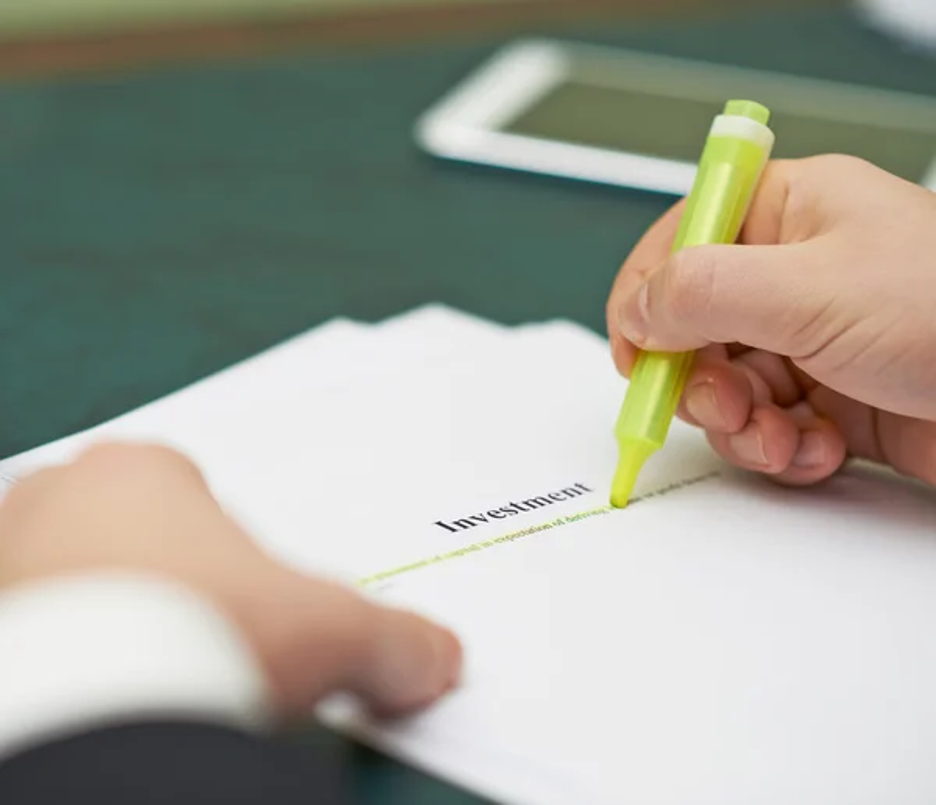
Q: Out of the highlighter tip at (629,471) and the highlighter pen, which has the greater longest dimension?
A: In real life, the highlighter pen.
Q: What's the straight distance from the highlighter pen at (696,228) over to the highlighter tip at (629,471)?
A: Close to 6.5 centimetres.
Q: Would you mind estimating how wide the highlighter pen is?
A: It measures about 1.5 centimetres.
